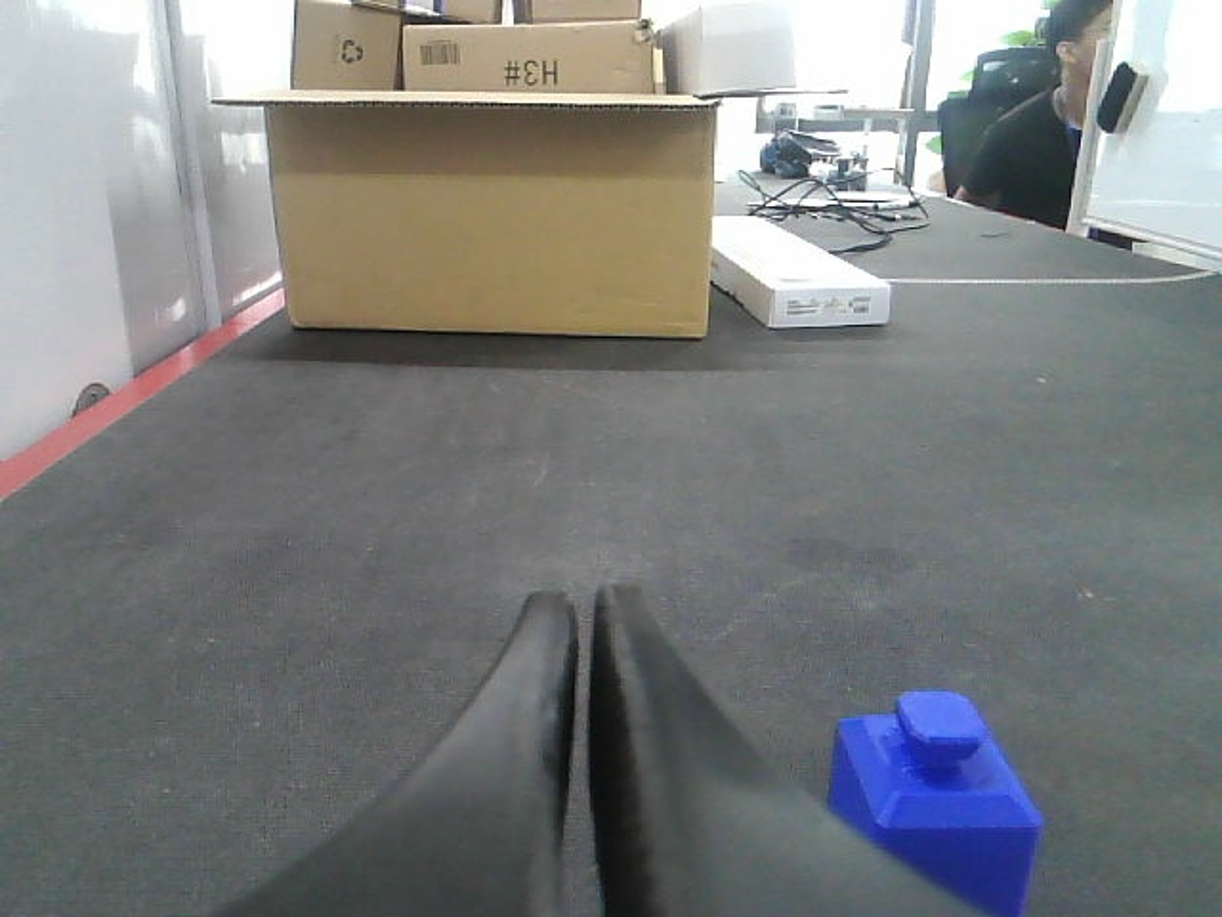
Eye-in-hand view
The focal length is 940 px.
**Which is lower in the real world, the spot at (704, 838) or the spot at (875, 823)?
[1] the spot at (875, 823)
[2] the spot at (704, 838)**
[1] the spot at (875, 823)

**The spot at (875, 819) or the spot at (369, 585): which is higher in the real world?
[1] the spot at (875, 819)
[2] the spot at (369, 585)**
[1] the spot at (875, 819)

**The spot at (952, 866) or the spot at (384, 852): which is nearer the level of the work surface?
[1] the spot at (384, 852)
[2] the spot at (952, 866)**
[2] the spot at (952, 866)

